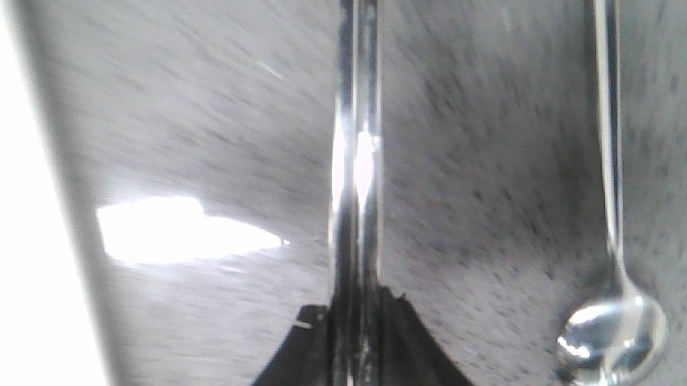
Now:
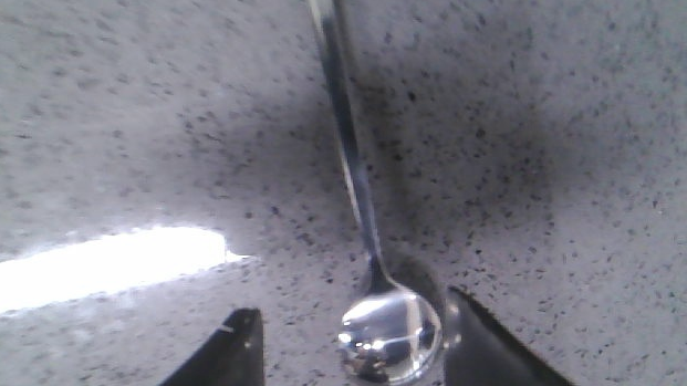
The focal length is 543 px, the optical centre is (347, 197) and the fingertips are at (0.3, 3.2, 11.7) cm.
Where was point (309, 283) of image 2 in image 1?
[527, 275]
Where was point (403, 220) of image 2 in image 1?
[639, 219]
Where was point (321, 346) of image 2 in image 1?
[529, 343]
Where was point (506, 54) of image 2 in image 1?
out of view
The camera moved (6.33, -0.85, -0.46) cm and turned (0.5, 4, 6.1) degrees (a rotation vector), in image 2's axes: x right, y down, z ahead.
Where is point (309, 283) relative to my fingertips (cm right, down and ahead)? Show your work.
Match in image 1: (527, 275)
Lens distortion: small
Without the rotation = (527, 275) rotated by (-0.5, -4, -6.1) degrees = (493, 261)
Parallax in x = 493 - 309 = 184 px
Pixels from centre = 493 - 347 = 146 px
Depth = (focal length * move right - pixels from centre * move ahead) / parallax = (543 * 6.33 - 146 * (-0.46)) / 184 = (3437.19 - (-67.16)) / 184 = 3504.35 / 184 = 19.0 cm
Right of the camera = (x - centre x) * depth / focal length = (309 - 347) * 19.0 / 543 = -1.3 cm
Down from the camera = (y - centre y) * depth / focal length = (283 - 197) * 19.0 / 543 = 3.0 cm
From the fingertips = (right, down, depth) - fingertips = (-1.3, 3.0, 19.0) - (0.3, 3.2, 11.7) = (-1.6, -0.2, 7.3) cm
Is that point where the fingertips would close? no
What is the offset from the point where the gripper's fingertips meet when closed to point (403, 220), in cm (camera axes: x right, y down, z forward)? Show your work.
Match in image 1: (639, 219)
Lens distortion: small
Without the rotation = (639, 219) rotated by (-0.5, -4, -6.1) degrees = (593, 195)
Parallax in x = 593 - 403 = 190 px
Pixels from centre = 593 - 347 = 246 px
Depth = (focal length * move right - pixels from centre * move ahead) / parallax = (543 * 6.33 - 246 * (-0.46)) / 190 = (3437.19 - (-113.16)) / 190 = 3550.35 / 190 = 18.7 cm
Right of the camera = (x - centre x) * depth / focal length = (403 - 347) * 18.7 / 543 = 1.9 cm
Down from the camera = (y - centre y) * depth / focal length = (220 - 197) * 18.7 / 543 = 0.8 cm
From the fingertips = (right, down, depth) - fingertips = (1.9, 0.8, 18.7) - (0.3, 3.2, 11.7) = (1.6, -2.4, 7.0) cm
Is that point where the fingertips would close? no
